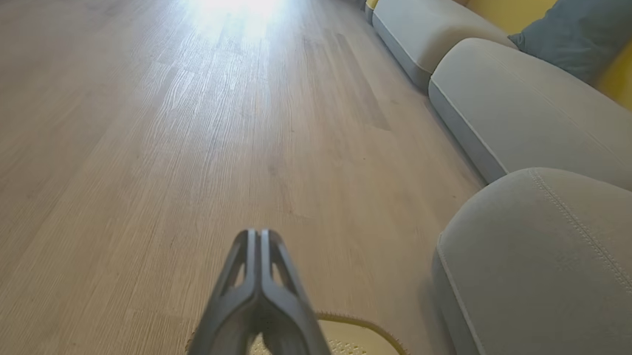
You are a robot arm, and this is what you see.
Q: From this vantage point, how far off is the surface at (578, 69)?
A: It's 64 inches away.
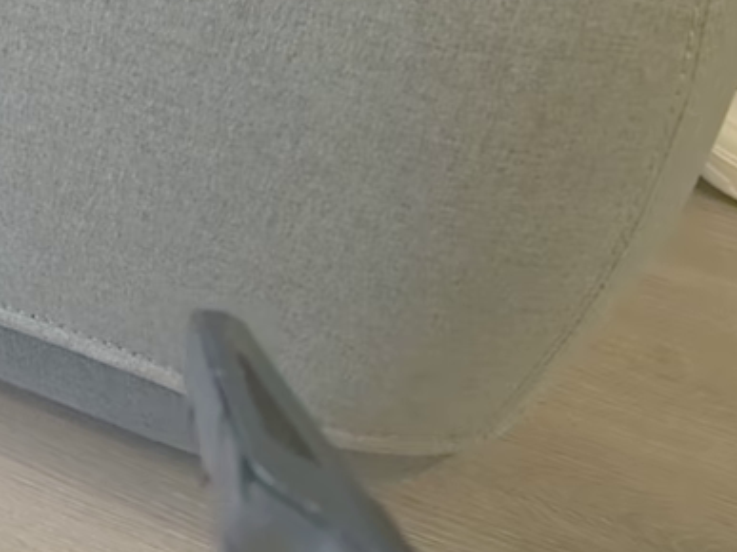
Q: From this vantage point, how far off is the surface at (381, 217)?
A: It's 12 inches away.
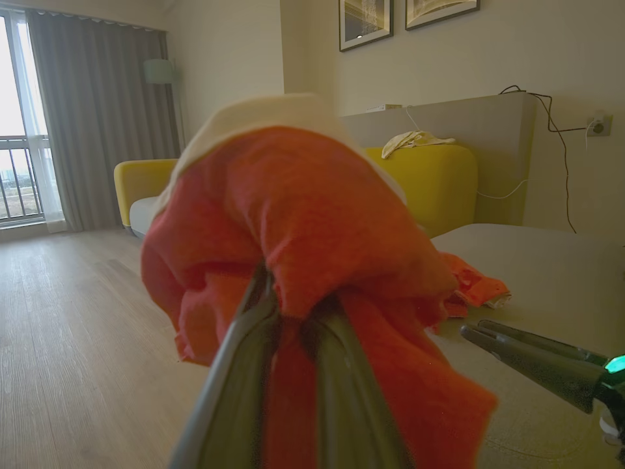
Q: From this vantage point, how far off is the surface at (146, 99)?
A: It's 128 inches away.
